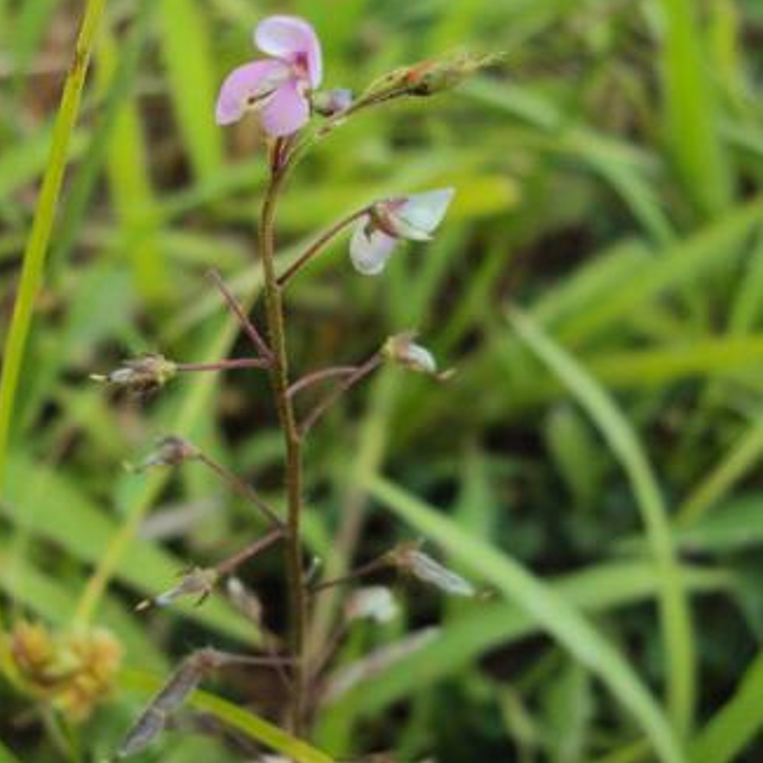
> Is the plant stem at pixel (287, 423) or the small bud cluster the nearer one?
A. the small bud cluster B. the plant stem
B. the plant stem
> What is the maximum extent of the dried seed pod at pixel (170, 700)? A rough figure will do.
0.01 m
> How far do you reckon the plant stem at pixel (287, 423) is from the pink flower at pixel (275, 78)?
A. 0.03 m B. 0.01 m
A. 0.03 m
